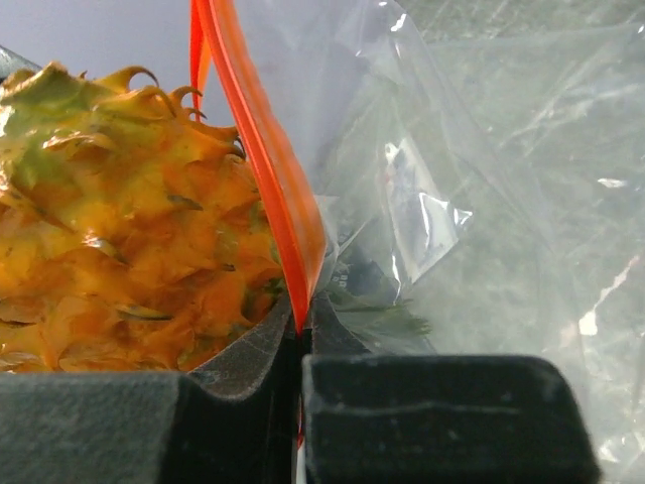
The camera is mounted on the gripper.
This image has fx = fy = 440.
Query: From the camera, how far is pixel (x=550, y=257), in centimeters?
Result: 35.8 cm.
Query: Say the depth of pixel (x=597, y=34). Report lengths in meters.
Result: 0.353 m.
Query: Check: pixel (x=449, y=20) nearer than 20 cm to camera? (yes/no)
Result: No.
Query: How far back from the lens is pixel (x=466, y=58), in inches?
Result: 19.2 in.
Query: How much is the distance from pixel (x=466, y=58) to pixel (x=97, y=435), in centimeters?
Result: 53.6 cm.
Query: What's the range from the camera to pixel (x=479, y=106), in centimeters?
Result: 45.8 cm.
